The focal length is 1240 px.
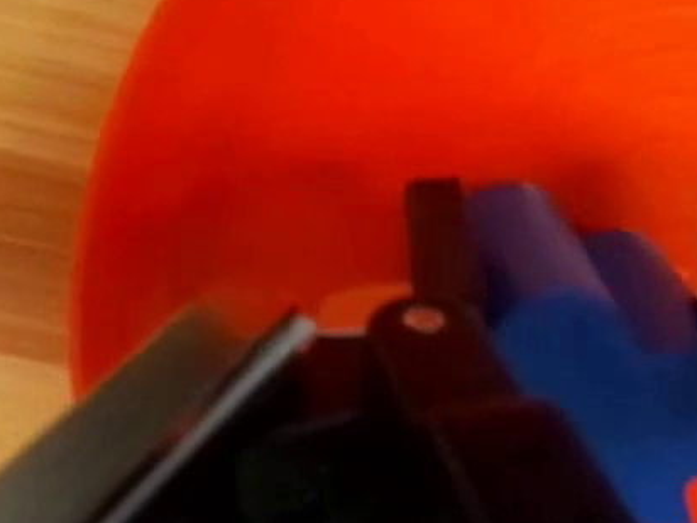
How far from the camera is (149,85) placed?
170 millimetres

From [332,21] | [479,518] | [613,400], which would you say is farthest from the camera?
[332,21]

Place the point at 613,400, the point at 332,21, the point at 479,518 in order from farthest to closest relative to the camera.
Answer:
the point at 332,21
the point at 613,400
the point at 479,518

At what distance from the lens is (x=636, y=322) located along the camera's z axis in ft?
0.520

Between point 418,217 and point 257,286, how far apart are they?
0.047 m

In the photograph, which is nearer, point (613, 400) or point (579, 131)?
point (613, 400)

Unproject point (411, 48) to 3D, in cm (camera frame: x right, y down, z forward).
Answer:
(1.0, -3.2, 18.4)

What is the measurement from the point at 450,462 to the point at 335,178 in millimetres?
98

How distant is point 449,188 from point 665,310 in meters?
0.032

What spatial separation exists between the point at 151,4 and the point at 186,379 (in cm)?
8.1

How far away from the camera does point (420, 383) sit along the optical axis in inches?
4.54

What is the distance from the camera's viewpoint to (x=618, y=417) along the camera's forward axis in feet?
0.477

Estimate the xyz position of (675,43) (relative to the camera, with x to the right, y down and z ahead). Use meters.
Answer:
(0.051, -0.034, 0.188)

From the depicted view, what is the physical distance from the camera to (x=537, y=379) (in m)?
0.148

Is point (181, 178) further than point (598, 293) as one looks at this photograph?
Yes

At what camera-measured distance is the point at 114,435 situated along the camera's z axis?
109 millimetres

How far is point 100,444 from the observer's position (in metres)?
0.108

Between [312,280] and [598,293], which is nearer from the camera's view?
[598,293]

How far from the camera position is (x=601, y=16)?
186 millimetres

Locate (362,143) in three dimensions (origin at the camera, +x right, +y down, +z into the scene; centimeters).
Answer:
(0.2, -1.8, 18.9)

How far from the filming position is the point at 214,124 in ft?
0.598

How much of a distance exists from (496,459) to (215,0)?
0.314 feet
